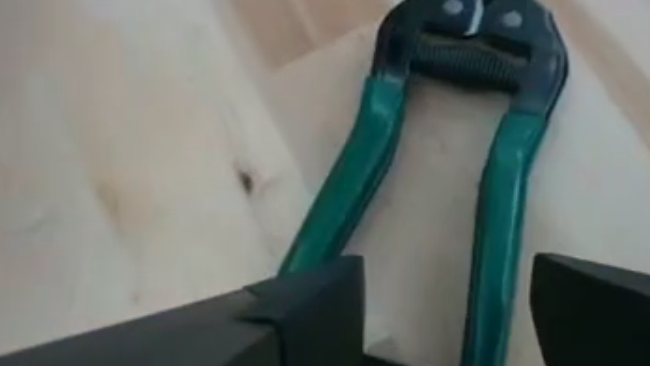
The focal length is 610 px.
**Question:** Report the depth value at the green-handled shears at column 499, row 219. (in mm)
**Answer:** The camera sees the green-handled shears at column 499, row 219 at a depth of 128 millimetres.

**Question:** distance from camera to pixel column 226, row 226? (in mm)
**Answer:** Pixel column 226, row 226 has a depth from the camera of 149 millimetres.

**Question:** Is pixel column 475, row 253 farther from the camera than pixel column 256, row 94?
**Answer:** Nope.

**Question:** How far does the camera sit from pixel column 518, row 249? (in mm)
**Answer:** As far as I can tell, pixel column 518, row 249 is 128 millimetres from the camera.

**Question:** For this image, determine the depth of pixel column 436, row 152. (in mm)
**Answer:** Relative to the camera, pixel column 436, row 152 sits at a depth of 146 millimetres.

